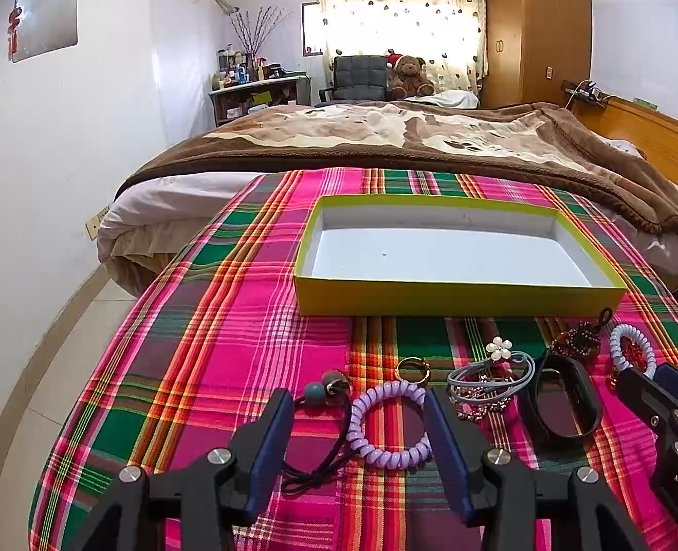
Looking at this photo, what's the depth of pixel (472,507)?
2.2 inches

Answer this for the image: pixel (154,249) closer to the camera than pixel (453,56)?
Yes

What is the direct line distance between pixel (381,394) and pixel (204,103)?
101.2 inches

Please tell me the depth of pixel (204,103) as seen from the camera.
79.8 inches

If you stretched a string from pixel (334,446) straight to pixel (154,249), how long would it be?
27.2 inches

If you measured straight from pixel (269,179) to pixel (453,56) with a ruler, what would you get?
101.5 inches

pixel (269,179) further from lens than pixel (334,446)
Yes

